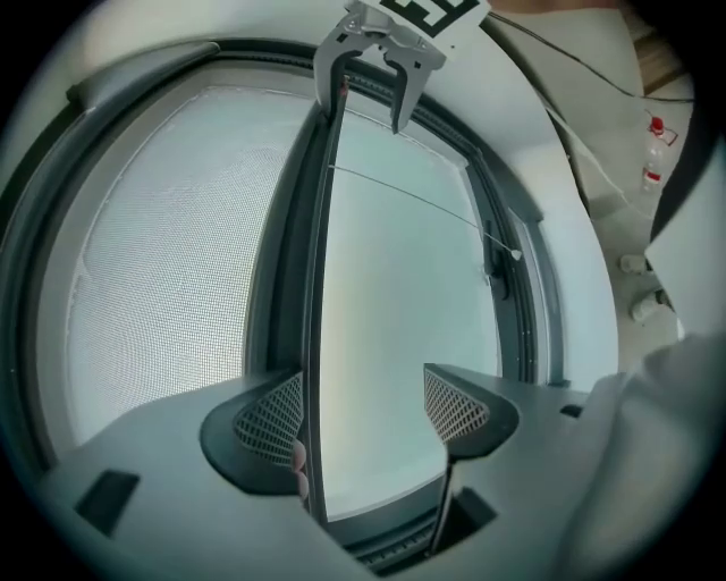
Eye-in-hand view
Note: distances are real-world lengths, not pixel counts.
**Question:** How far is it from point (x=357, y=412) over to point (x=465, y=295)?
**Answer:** Roughly 11 inches

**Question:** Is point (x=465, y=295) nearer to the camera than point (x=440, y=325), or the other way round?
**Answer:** Point (x=440, y=325)

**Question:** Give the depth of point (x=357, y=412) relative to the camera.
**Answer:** Roughly 7 inches

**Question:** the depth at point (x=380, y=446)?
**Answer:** Roughly 7 inches

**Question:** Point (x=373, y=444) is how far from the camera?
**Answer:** Roughly 7 inches

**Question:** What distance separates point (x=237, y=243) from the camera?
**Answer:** Roughly 6 inches

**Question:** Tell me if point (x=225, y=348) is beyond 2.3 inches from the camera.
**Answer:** Yes

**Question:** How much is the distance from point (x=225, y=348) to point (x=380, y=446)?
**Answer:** Roughly 8 inches

